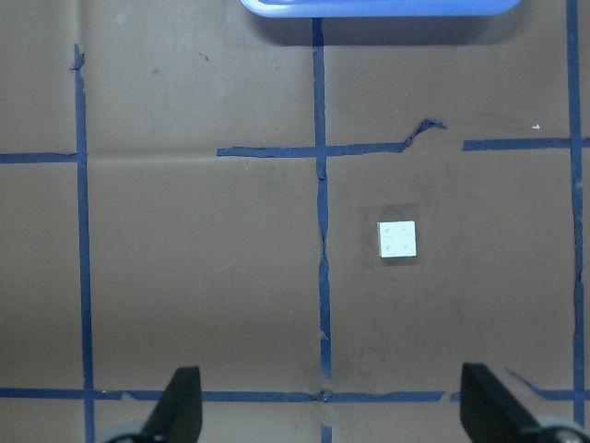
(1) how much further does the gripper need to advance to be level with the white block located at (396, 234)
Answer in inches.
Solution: 9.4
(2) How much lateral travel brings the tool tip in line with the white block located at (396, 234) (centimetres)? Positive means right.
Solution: 8.0
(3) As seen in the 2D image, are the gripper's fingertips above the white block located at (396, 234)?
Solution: no
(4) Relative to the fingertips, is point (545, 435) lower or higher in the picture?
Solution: lower
